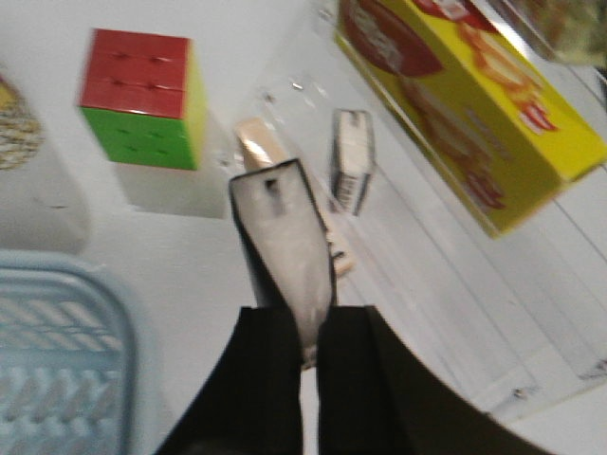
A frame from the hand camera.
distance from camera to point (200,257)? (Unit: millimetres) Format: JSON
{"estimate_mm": 453}
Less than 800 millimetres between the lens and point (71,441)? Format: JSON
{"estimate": true}
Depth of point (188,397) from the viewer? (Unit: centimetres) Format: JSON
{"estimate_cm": 40.1}
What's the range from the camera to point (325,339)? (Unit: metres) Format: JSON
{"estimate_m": 0.102}
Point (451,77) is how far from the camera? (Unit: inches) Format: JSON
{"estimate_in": 11.1}
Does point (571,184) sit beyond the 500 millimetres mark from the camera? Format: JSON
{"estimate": false}
